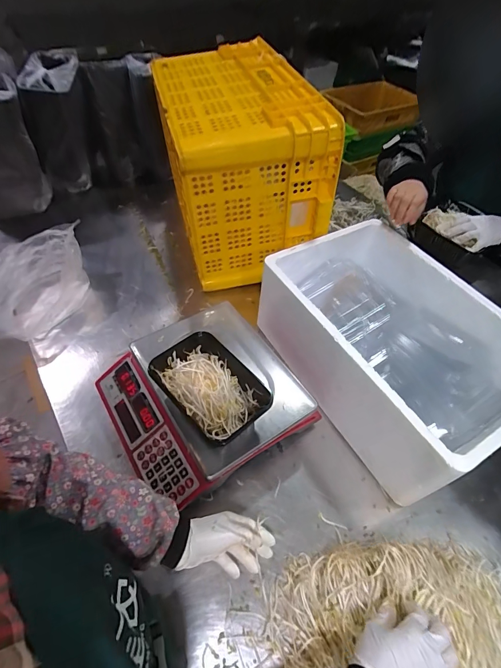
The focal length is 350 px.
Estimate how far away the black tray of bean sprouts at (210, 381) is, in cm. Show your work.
Edge pixels: (170, 347), (244, 429)
Actual span ≈ 17.8 cm
Span in pixels = √((244 − 170)² + (429 − 347)²) = 110 px
Depth = focal length × actual span / span in pixels = 350 × 17.8 / 110 = 56.6 cm
